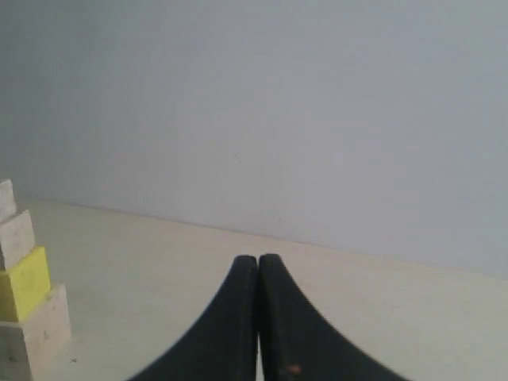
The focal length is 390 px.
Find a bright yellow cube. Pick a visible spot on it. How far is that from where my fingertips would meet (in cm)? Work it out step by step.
Where the fingertips would meet: at (257, 284), depth ≈ 12.0 cm
Bright yellow cube: at (25, 283), depth ≈ 42.7 cm
Ahead = object depth - fingertip depth = 42.7 - 12.0 = 30.7 cm
Right of the fingertips ≈ -24.7 cm
Down from the fingertips ≈ 8.4 cm
Distance = √(ahead² + right² + down²) = √(30.7² + (-24.7)² + 8.4²) = 40.3 cm
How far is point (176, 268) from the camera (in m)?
0.656
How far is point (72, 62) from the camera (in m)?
0.751
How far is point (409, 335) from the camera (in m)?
0.536
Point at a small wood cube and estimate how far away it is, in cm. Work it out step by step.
Position in the image: (17, 230)
Edge pixels: (17, 214), (17, 262)
Size in the image = 262 - 214 = 48 px
Physical size ≈ 5.1 cm
Depth = focal length · physical size / size in the image = 390 · 5.1 / 48 = 41.4 cm
